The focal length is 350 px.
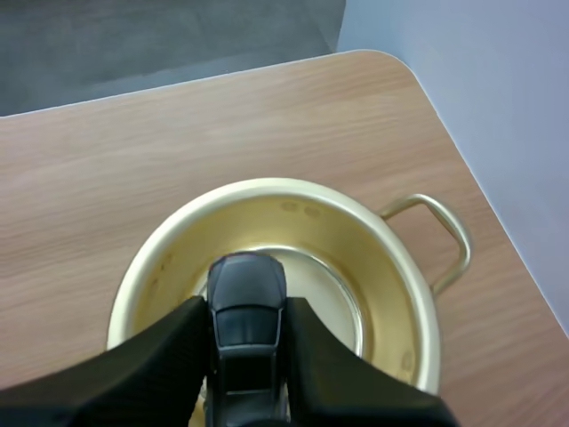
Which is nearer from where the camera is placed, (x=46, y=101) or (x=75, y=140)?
(x=75, y=140)

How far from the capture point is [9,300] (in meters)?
0.23

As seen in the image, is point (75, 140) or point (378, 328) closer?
point (378, 328)

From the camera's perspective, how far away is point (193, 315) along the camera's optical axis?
10.2 cm

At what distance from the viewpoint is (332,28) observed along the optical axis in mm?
1425

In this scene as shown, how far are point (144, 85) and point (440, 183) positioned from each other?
122.1 centimetres

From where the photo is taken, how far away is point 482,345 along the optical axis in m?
0.24

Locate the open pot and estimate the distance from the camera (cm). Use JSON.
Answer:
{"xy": [268, 189], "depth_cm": 19.7}

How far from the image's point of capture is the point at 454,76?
29.0 cm

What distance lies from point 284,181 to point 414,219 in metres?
0.13

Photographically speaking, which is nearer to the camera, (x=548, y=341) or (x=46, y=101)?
(x=548, y=341)

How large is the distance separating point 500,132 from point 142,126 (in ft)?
0.95

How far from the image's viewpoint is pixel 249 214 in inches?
8.33

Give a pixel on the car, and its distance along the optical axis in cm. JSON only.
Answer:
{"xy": [246, 330], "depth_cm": 10.2}

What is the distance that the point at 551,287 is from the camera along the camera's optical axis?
0.25m

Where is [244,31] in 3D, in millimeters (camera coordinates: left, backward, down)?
(171, -1372, -744)

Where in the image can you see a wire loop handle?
(444, 235)

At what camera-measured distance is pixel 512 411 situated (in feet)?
0.75

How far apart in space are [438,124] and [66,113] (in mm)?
333

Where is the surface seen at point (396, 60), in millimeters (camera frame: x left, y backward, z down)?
(-111, -348, -159)
